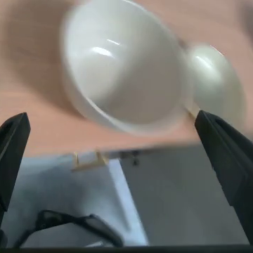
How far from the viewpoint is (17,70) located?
202 mm

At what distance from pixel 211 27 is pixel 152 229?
766mm

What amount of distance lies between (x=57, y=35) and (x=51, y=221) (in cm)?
70.6

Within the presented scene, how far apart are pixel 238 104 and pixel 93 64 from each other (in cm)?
27.0

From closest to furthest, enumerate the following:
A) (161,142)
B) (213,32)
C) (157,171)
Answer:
(161,142), (213,32), (157,171)

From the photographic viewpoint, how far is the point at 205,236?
2.399 feet

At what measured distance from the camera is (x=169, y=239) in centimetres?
86.6

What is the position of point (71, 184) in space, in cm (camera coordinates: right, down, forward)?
(-24.4, 25.5, 98.5)

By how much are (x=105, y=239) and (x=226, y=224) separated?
1.298ft

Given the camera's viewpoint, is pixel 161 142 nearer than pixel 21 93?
No

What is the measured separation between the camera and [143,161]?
903 mm

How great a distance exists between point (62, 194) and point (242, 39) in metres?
0.83

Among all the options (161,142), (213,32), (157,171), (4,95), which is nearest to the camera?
(4,95)

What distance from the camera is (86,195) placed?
102.0cm

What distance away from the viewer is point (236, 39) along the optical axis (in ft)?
1.71

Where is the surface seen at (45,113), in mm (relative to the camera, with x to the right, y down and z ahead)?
(-76, -12, 207)

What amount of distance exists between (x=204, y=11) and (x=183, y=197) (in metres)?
0.55

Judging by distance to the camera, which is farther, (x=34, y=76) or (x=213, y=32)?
(x=213, y=32)

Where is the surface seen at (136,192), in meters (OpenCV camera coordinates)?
(0.040, 0.279, 0.974)

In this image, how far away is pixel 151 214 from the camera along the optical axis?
0.92 m

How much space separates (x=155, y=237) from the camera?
0.93 meters

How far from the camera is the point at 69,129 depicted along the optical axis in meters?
0.22

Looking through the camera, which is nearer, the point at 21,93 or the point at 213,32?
the point at 21,93
